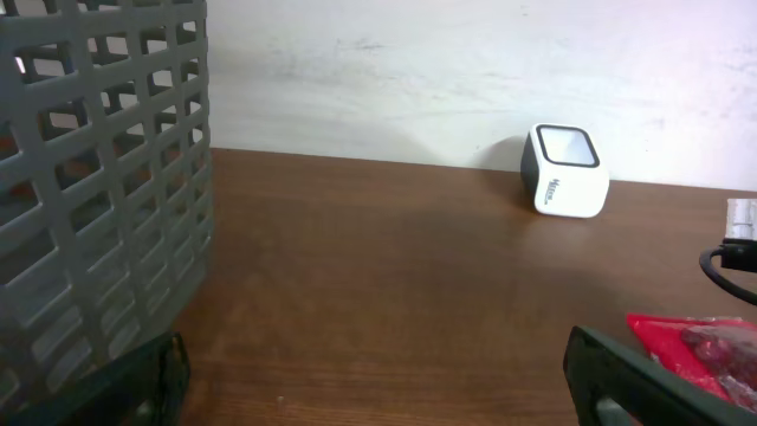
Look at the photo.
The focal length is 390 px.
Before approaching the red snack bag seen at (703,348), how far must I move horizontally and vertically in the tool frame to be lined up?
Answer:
You'd move 24.5 cm right and 14.6 cm down.
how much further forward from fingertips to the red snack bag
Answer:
Approx. 14.3 cm.
